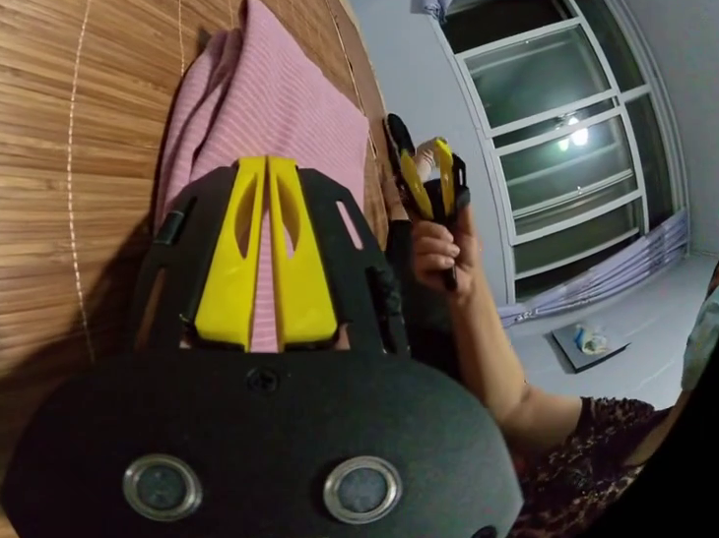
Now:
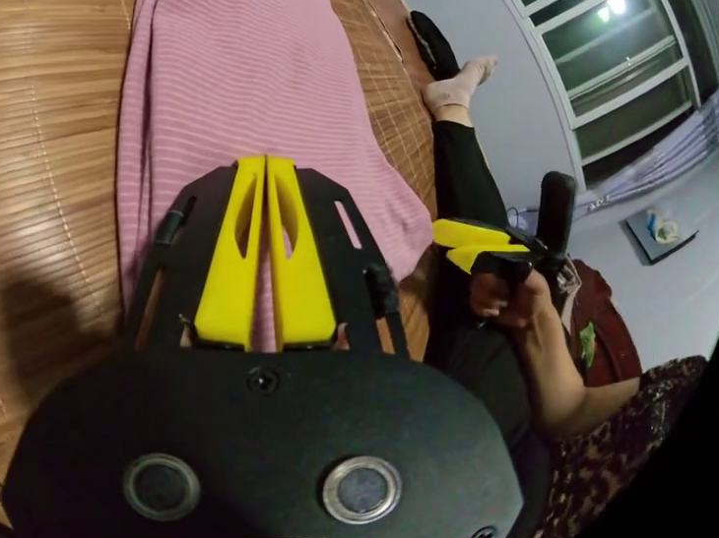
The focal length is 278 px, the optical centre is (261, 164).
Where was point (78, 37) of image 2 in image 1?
[133, 60]
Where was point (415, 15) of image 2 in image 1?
[391, 117]
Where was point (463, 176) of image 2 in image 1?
[410, 279]
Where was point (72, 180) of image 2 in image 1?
[95, 229]
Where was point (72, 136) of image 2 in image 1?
[105, 176]
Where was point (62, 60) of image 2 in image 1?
[112, 79]
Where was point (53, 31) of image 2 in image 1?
[109, 41]
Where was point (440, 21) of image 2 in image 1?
[409, 126]
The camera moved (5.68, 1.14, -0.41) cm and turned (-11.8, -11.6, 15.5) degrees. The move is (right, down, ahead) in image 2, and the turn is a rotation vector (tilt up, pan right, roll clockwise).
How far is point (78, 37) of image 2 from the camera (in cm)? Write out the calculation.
Same point in image 1: (133, 60)
Lens distortion: too large to triangulate
Depth by eye ≈ 14.5 cm
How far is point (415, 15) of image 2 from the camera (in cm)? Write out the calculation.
Same point in image 1: (391, 117)
Lens distortion: too large to triangulate
Depth by eye ≈ 91.9 cm
